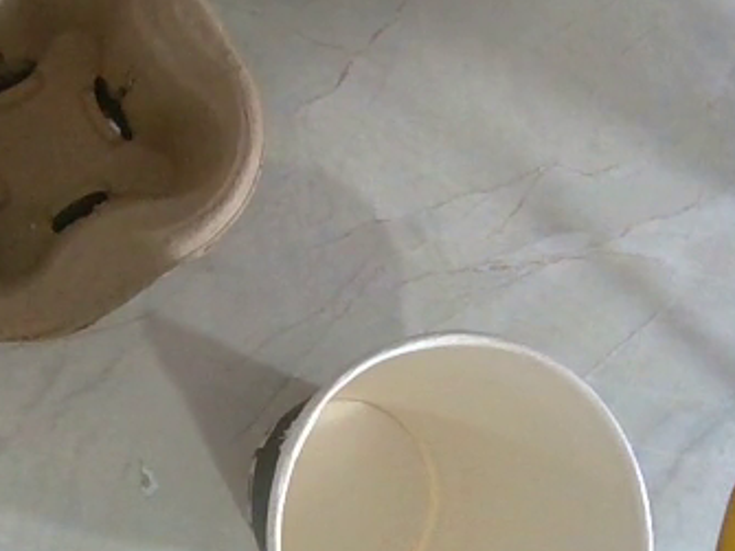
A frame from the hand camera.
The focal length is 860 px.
* **depth order the spot at pixel (464, 385) vs the spot at pixel (319, 328) - farther:** the spot at pixel (319, 328)
* **depth order the spot at pixel (479, 505) vs the spot at pixel (479, 148) - farther:** the spot at pixel (479, 148)
* **the spot at pixel (672, 525) distance to camera:** 0.330 metres
* **depth of the spot at pixel (378, 547):** 0.296 metres
* **depth reading for the spot at pixel (468, 51):** 0.338 metres
* **3D distance between the spot at pixel (319, 328) and the spot at pixel (464, 385):** 0.078 metres
